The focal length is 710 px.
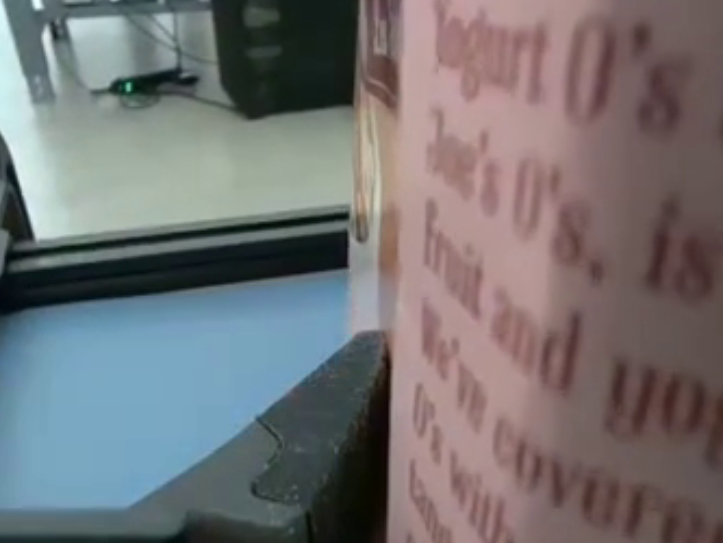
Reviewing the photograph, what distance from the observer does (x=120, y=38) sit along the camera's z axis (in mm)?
2771

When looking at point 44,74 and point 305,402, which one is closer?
point 305,402

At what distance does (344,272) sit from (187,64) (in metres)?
2.432

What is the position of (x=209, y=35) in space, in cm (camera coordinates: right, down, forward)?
(-56.2, -88.0, 263.2)

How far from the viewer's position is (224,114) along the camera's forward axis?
234.2cm

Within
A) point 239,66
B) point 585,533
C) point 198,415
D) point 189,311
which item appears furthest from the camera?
point 239,66

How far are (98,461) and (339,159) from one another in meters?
1.899

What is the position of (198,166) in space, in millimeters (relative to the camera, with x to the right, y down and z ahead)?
(-467, -307, 2064)

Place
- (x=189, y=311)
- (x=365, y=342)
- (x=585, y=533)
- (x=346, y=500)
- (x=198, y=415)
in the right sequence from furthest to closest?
(x=189, y=311) → (x=198, y=415) → (x=365, y=342) → (x=346, y=500) → (x=585, y=533)

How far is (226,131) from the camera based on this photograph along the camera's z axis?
7.352 feet

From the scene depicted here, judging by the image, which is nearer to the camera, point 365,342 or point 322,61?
point 365,342

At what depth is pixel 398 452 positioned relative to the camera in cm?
7.8

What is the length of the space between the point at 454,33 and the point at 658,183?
2.4 centimetres

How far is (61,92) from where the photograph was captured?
2498 millimetres

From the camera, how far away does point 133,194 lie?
194.9 cm

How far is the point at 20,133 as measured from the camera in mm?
2264

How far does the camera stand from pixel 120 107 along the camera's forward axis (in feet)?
7.866

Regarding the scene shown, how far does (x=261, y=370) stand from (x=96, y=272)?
8.6 cm

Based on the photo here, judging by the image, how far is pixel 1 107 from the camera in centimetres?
241.2

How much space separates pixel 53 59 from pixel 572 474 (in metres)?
2.961

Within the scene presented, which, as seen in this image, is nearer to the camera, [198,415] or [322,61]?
[198,415]

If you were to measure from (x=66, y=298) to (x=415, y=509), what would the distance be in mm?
251

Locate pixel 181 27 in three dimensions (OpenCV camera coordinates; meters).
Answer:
(-0.684, -0.934, 2.700)
